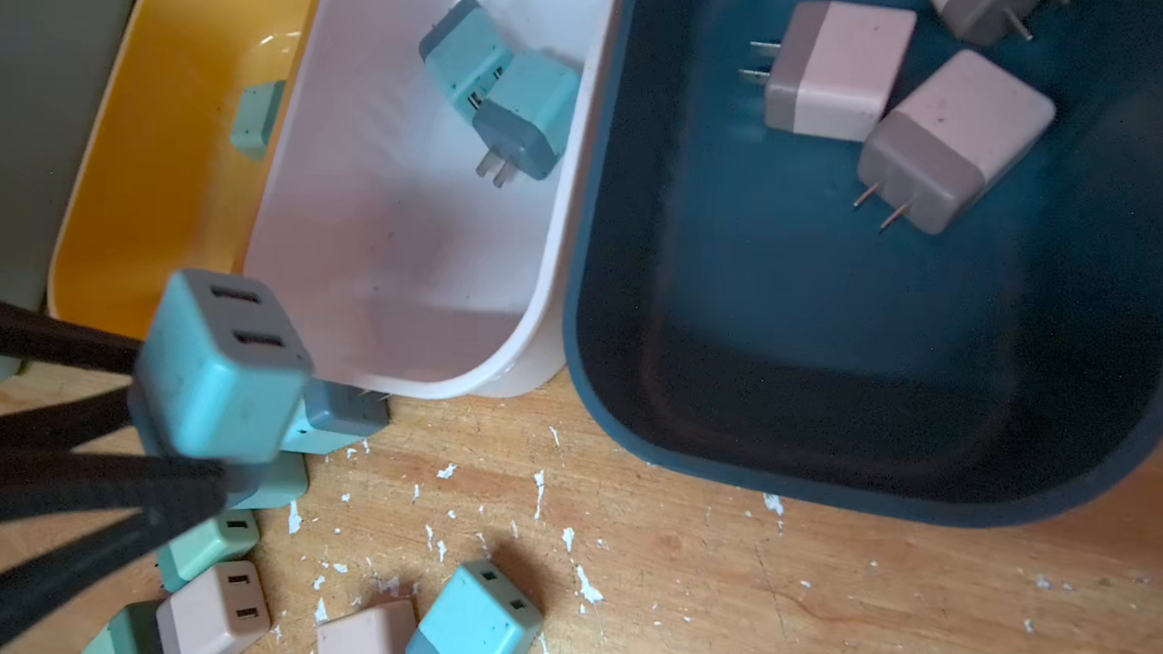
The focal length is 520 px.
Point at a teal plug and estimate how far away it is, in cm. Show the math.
Position in the image: (464, 53)
Edge pixels: (439, 86), (497, 30)
Size in the image = sqrt((497 - 439)**2 + (86 - 30)**2) = 81 px
True size ~ 4.0 cm
Distance = focal length * true size / size in the image = 520 * 4.0 / 81 = 25.7 cm
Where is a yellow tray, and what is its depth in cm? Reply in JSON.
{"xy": [165, 199], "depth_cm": 35.2}
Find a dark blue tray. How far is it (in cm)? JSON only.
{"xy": [955, 379], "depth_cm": 19.3}
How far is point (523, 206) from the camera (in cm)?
27.6
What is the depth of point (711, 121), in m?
0.25
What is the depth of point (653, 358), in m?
0.23
